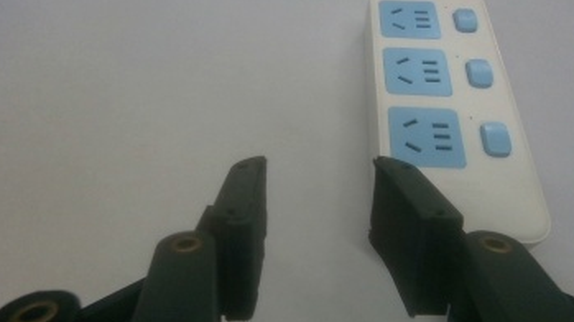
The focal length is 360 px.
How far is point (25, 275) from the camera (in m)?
0.169
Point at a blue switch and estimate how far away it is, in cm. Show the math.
Location: (494, 130)
Edges: (482, 139), (509, 139)
Apparent size = 509 - 482 = 27 px
True size ≈ 1.2 cm
Depth = focal length * true size / apparent size = 360 * 1.2 / 27 = 16.0 cm
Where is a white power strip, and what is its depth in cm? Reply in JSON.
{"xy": [444, 124], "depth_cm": 17.2}
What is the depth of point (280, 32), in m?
0.249
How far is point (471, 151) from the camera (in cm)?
16.5
